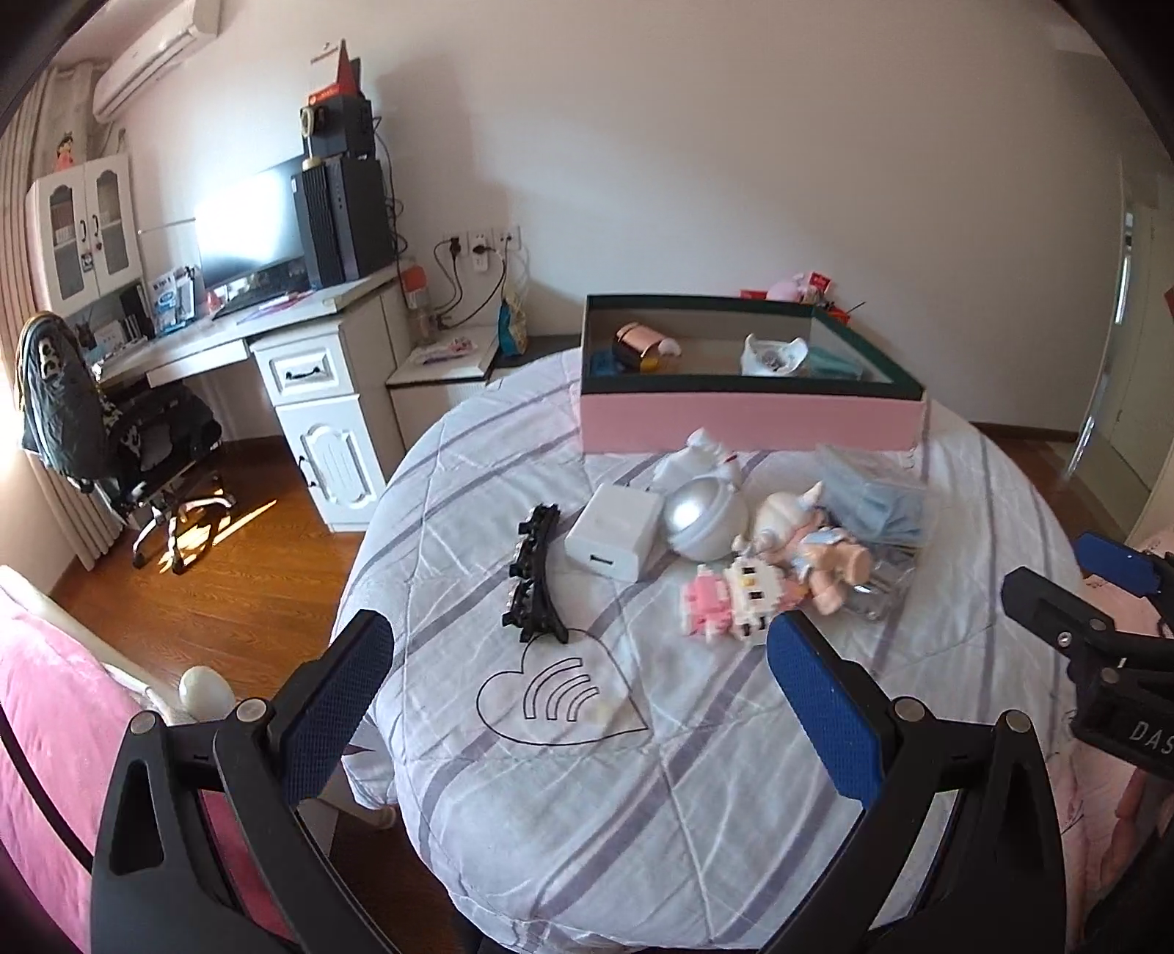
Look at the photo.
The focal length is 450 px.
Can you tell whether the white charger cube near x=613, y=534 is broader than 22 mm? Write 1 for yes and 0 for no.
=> 1
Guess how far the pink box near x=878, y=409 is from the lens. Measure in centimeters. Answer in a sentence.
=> In camera coordinates, the pink box near x=878, y=409 has a depth of 28.8 cm.
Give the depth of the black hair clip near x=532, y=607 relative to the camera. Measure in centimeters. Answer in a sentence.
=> The depth of the black hair clip near x=532, y=607 is 19.9 cm.
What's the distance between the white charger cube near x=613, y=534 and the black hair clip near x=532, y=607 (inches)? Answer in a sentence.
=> The segment joining the white charger cube near x=613, y=534 and the black hair clip near x=532, y=607 has a length of 2.2 in.
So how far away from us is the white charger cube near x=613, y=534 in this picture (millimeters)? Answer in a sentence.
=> The estimated depth of the white charger cube near x=613, y=534 from the camera is 226 mm.
